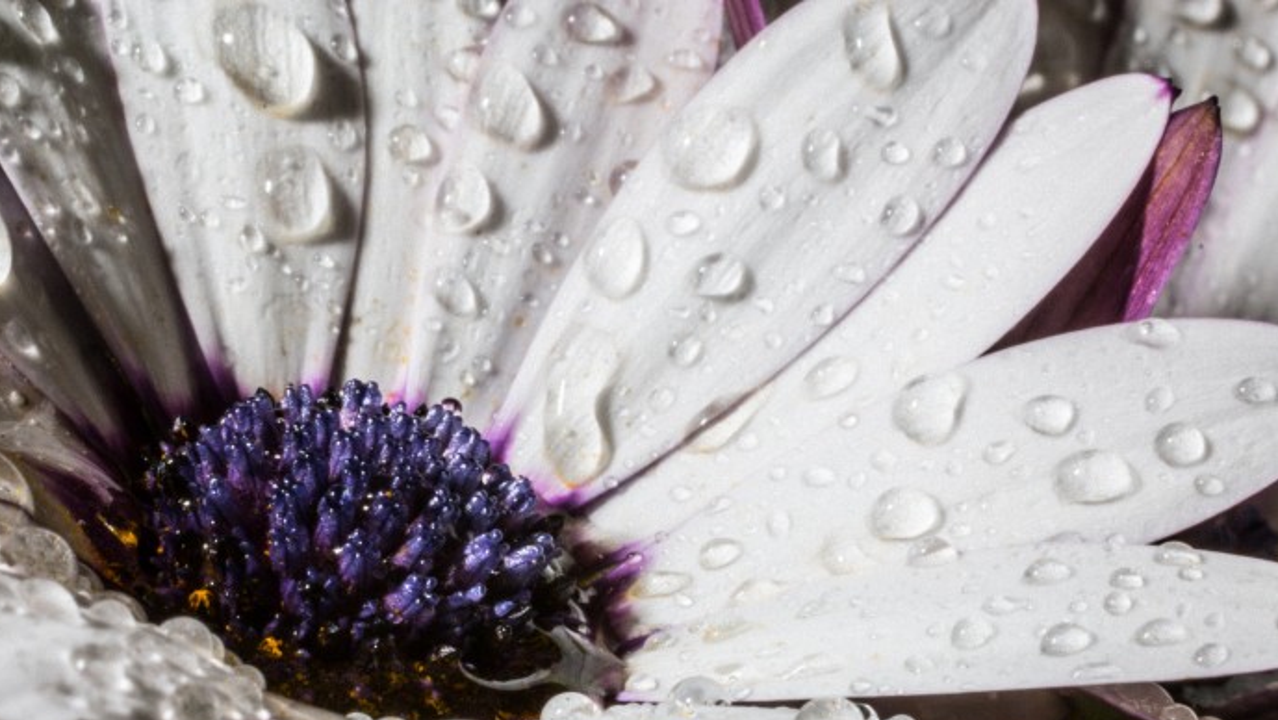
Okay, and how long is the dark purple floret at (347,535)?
1.6 centimeters
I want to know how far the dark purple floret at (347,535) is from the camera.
9.7 centimeters
